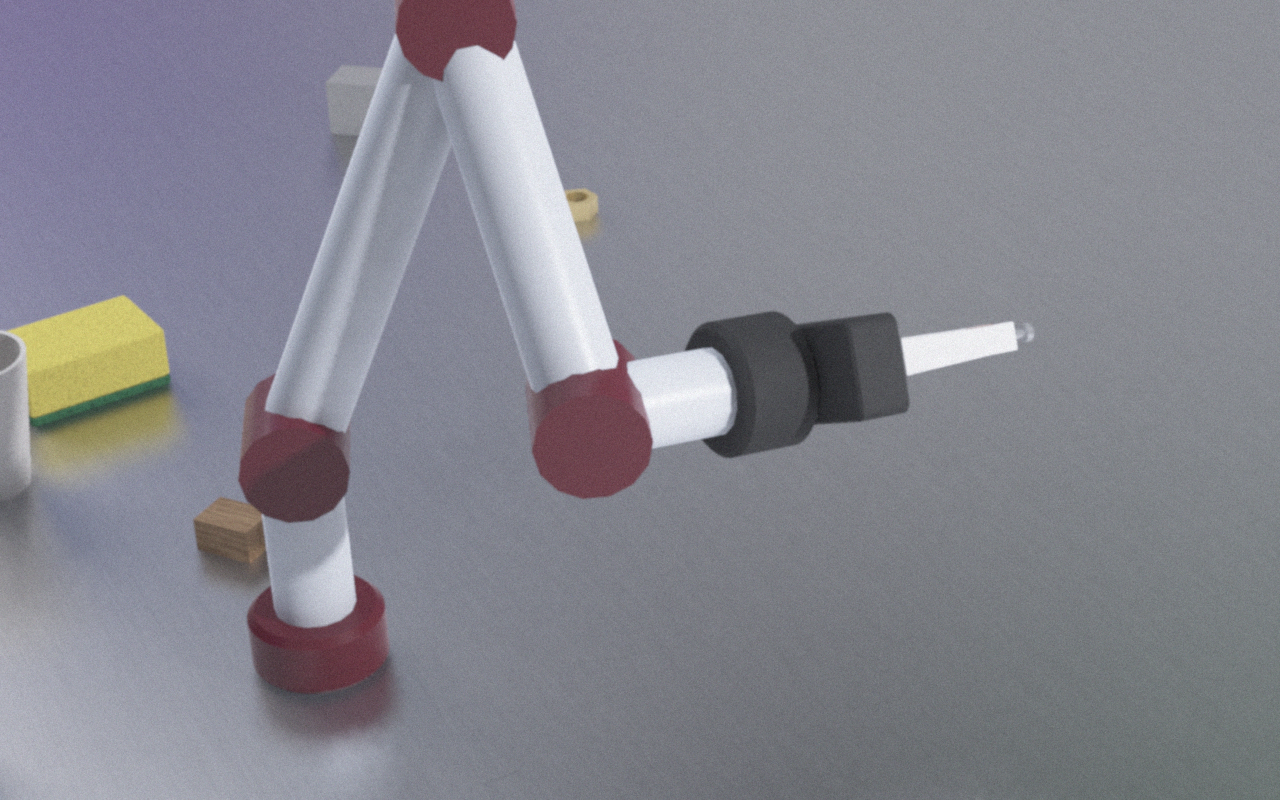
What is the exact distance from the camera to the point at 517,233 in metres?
1.22

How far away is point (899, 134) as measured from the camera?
1984 mm

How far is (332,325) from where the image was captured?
1.29 metres

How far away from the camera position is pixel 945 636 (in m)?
1.41

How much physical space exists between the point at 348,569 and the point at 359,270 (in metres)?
0.18

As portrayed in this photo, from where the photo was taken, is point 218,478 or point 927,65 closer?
point 218,478

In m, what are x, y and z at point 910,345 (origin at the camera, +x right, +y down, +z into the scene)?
(0.135, -0.027, 1.300)

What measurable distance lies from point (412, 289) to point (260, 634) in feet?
1.51

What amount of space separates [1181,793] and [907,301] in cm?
53.8

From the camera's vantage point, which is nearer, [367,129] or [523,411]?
[367,129]

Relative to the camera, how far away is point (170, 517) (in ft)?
5.07

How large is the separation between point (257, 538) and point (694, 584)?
0.26 meters

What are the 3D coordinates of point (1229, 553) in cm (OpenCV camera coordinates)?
(33.2, 8.6, 146.7)

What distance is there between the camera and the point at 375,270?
1.28 meters

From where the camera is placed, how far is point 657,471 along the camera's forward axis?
1569 millimetres

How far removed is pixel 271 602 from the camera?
1400mm

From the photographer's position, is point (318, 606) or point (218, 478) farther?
point (218, 478)
